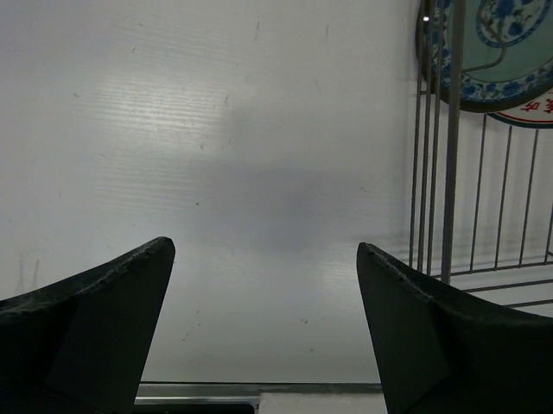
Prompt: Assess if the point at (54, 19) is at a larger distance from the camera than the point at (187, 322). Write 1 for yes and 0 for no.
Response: 0

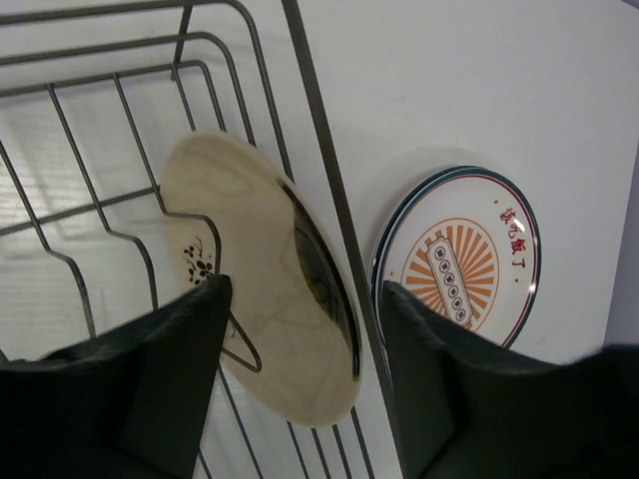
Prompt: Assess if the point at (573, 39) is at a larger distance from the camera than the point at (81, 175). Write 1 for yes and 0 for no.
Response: 1

